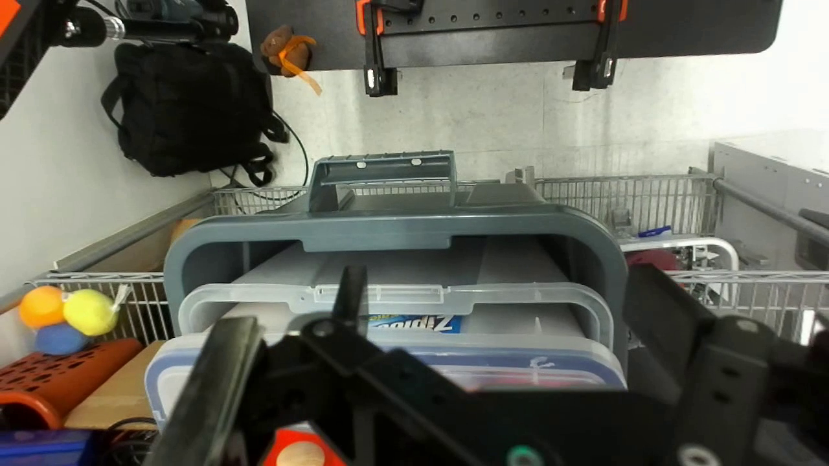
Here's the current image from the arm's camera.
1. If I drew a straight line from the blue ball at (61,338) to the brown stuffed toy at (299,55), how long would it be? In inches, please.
24.4
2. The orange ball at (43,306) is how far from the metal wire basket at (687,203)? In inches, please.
56.8
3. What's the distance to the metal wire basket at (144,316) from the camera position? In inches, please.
32.8
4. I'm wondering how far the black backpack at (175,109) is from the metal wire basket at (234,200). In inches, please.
18.2
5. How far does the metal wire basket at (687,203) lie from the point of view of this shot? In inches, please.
50.2
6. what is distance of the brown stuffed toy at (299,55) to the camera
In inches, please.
22.8
